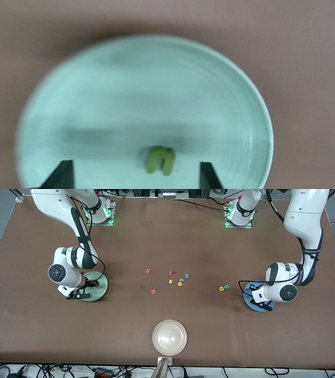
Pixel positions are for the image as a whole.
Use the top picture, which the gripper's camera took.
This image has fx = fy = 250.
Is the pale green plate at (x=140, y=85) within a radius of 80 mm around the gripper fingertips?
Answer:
Yep.
